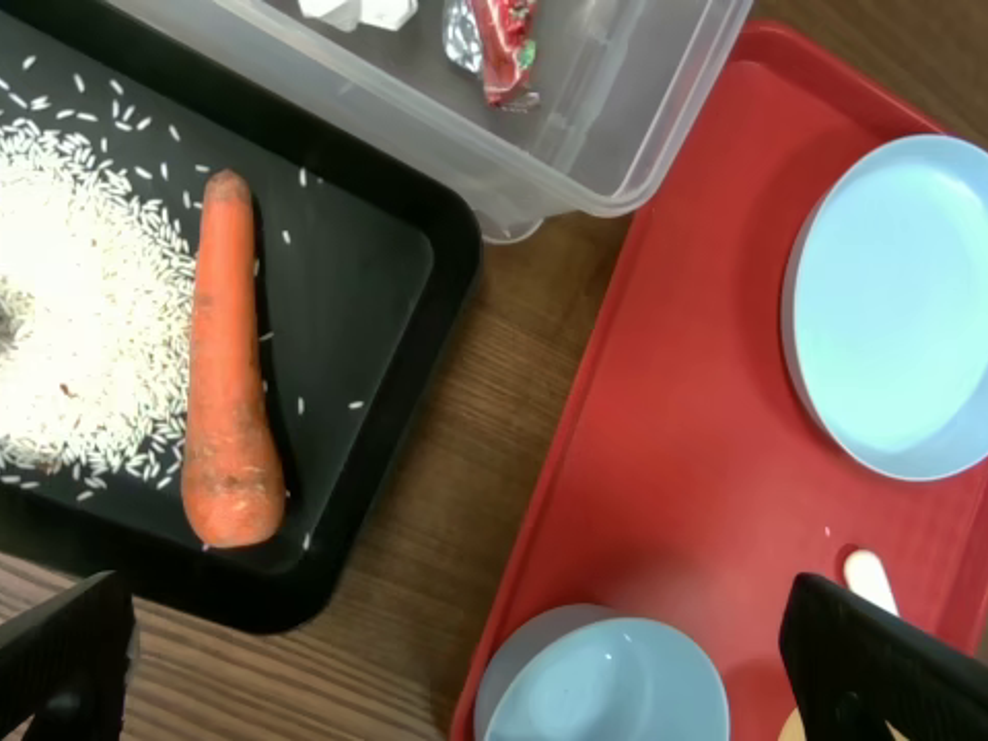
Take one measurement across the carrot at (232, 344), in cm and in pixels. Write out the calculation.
Actual size ~ 14.5 cm
Opposite edges: (232, 173), (232, 546)
Size in the image = 546 - 173 = 373 px
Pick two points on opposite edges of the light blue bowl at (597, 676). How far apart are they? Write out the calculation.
Actual size ~ 10.4 cm
Opposite edges: (486, 673), (717, 673)
Size in the image = 717 - 486 = 231 px
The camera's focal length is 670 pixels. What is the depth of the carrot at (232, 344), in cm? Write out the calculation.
Depth = focal length * actual size / size in the image = 670 * 14.5 / 373 = 26.0 cm
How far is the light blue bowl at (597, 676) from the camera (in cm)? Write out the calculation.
Depth = focal length * actual size / size in the image = 670 * 10.4 / 231 = 30.2 cm
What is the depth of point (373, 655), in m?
0.304
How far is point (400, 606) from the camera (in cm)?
30.7
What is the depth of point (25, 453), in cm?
25.7
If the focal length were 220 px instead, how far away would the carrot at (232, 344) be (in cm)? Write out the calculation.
Depth = focal length * actual size / size in the image = 220 * 14.5 / 373 = 8.6 cm
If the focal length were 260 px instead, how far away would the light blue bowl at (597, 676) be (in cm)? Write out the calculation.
Depth = focal length * actual size / size in the image = 260 * 10.4 / 231 = 11.7 cm
